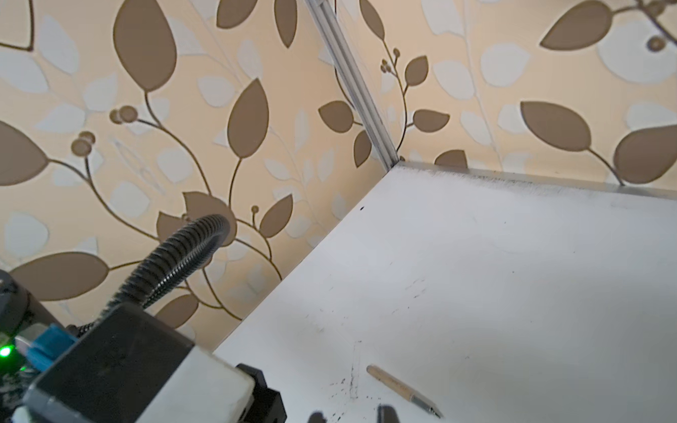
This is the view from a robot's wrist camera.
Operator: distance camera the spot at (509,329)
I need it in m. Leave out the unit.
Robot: 0.406
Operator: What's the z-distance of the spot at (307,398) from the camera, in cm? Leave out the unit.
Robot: 48.5
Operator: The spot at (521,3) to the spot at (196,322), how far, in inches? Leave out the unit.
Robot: 31.0
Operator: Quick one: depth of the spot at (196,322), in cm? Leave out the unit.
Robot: 73.9
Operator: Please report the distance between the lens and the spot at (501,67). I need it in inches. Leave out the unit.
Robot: 21.2
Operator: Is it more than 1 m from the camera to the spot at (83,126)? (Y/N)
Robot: N
